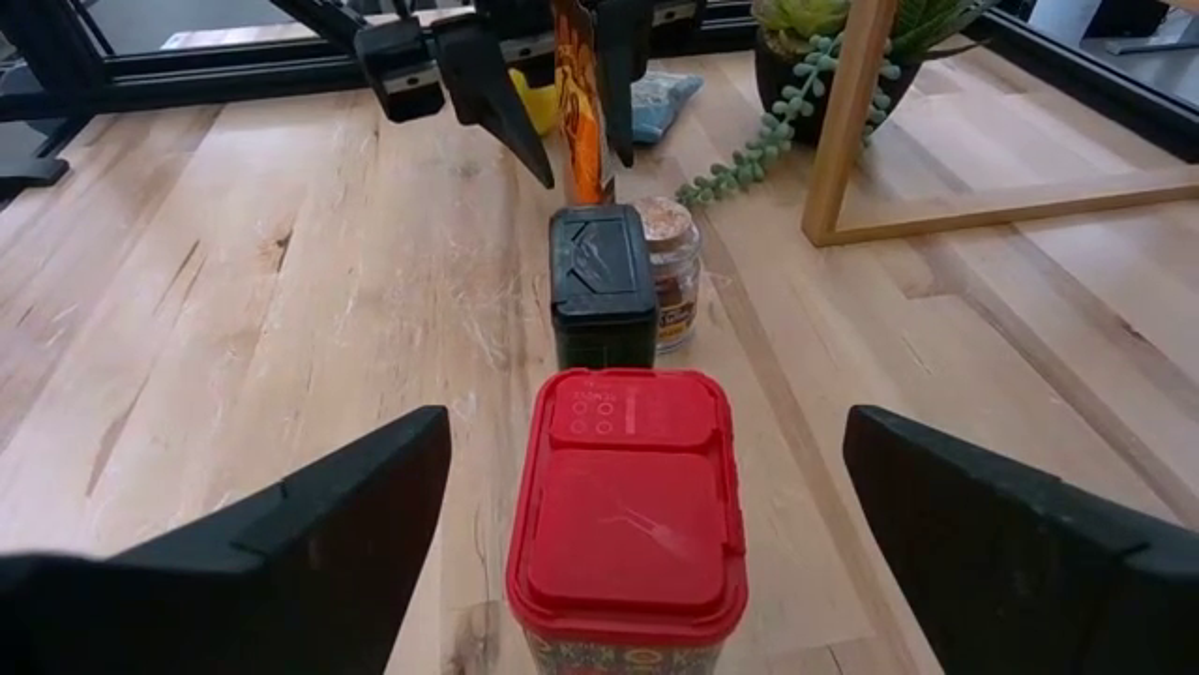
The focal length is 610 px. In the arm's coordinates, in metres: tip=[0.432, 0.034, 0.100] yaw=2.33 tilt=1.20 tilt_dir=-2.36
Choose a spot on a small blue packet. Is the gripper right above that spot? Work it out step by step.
Small blue packet: pixel (664, 90)
Where the gripper would land: (655, 511)
Gap right in the image: about 0.033 m
Gap up in the image: about 0.352 m
Image right, in the arm's axes = (cos(yaw), sin(yaw)) = (cos(2.33), sin(2.33)) = (-0.688, 0.725)
Image up, in the arm's axes = (-sin(yaw), cos(yaw)) = (-0.725, -0.688)
Move = gap right * image right + gap up * image up = 0.033 * (-0.688, 0.725) + 0.352 * (-0.725, -0.688) = (-0.278, -0.218) m
New position = tip + move = (0.432, 0.034) + (-0.278, -0.218) = (0.154, -0.184) m
Length of the move = sqrt((-0.278)^2 + (-0.218)^2) = 0.353 m
Lined up (within 0.02 m)? 0.353 >= 0.02, so no
